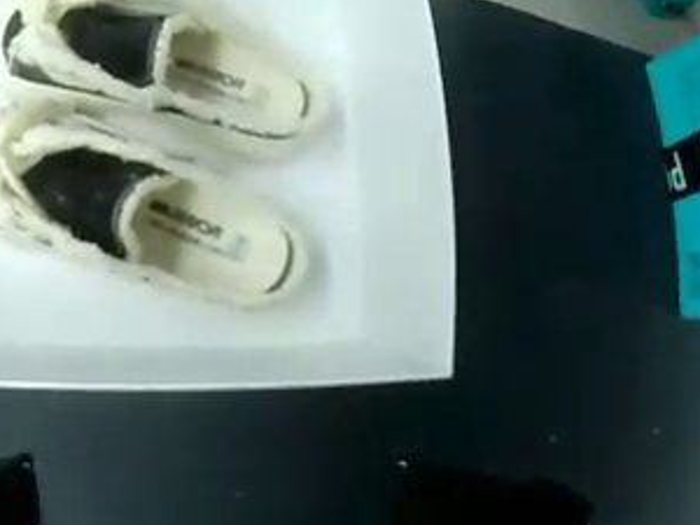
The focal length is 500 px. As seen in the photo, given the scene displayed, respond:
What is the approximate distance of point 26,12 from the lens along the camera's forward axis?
0.226m

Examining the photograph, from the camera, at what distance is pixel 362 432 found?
357 millimetres

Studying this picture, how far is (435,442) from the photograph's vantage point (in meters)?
0.374

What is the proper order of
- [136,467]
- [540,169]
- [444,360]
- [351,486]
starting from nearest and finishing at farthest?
[444,360], [136,467], [351,486], [540,169]

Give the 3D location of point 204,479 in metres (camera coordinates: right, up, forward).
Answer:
(-0.099, -0.158, 0.321)

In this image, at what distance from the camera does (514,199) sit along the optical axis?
15.97 inches

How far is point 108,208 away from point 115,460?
0.614 feet

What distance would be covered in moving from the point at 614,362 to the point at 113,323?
45.2cm

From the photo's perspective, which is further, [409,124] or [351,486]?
[351,486]

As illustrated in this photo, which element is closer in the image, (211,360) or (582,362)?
(211,360)

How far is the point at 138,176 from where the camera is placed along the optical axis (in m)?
0.251

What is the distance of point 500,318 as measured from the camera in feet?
1.297

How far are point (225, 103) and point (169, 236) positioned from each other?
9.8cm

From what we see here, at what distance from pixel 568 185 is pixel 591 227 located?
4.6cm

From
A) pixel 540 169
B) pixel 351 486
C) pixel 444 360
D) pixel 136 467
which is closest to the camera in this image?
pixel 444 360

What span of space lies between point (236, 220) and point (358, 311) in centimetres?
11.2

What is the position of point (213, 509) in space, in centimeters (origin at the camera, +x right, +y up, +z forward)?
(-9.3, -18.3, 32.2)

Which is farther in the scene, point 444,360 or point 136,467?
point 136,467

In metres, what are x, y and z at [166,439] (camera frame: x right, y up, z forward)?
(-0.125, -0.126, 0.315)

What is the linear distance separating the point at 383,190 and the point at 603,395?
31.1 cm

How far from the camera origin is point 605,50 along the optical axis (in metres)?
0.460

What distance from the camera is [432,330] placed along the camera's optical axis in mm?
247

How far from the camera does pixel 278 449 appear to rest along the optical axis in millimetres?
338
